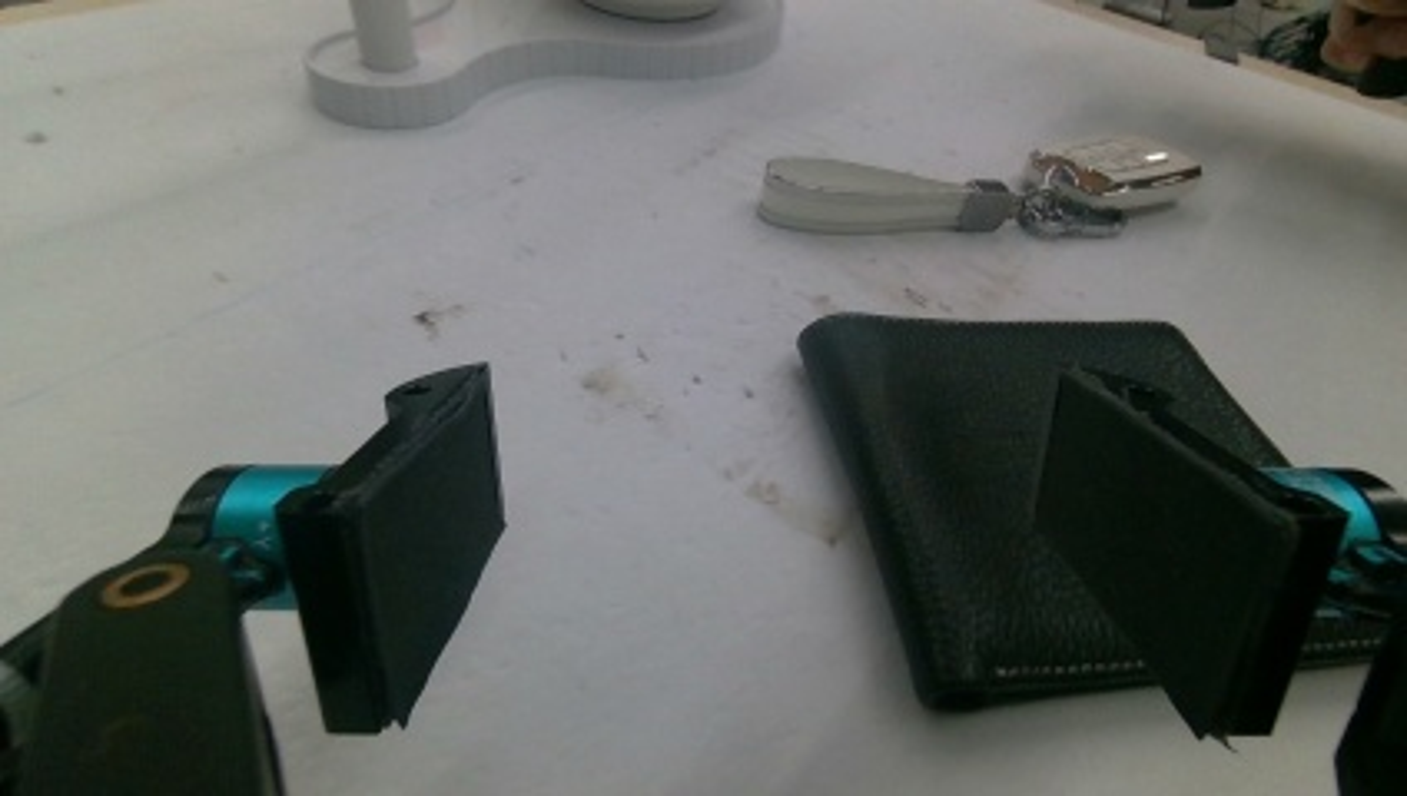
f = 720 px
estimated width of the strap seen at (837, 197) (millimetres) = 20
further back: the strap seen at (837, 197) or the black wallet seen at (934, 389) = strap
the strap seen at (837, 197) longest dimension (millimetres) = 88
